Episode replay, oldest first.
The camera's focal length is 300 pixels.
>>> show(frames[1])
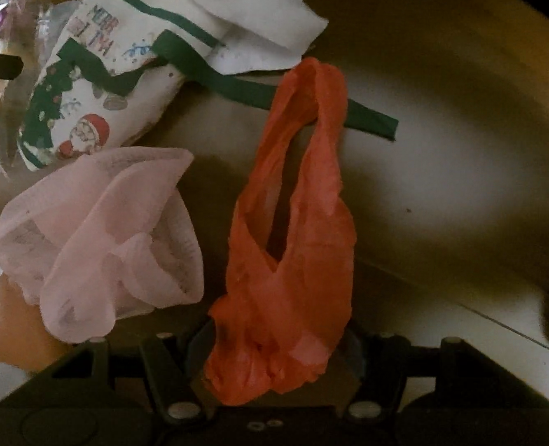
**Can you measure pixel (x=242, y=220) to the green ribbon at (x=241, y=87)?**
10.0 centimeters

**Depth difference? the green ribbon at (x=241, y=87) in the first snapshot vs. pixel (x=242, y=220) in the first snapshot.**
4.7 centimeters

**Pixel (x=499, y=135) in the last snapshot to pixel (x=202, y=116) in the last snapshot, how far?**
19.8 centimeters

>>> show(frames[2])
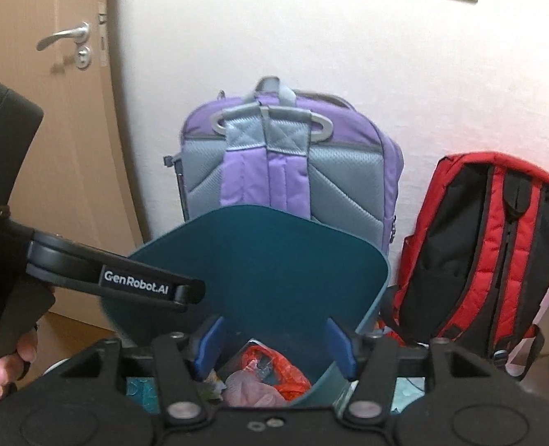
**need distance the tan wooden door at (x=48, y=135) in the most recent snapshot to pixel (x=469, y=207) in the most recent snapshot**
96.1 centimeters

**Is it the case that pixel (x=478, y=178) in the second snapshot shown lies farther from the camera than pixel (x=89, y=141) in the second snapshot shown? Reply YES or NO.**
NO

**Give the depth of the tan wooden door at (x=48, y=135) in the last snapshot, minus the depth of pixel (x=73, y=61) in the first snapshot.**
47.1 centimeters

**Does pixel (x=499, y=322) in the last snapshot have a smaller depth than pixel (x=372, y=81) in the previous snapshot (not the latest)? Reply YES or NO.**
NO

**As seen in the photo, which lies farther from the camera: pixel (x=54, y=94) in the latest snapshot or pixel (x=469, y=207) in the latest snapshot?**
pixel (x=54, y=94) in the latest snapshot

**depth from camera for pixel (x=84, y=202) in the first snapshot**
14.0 centimeters

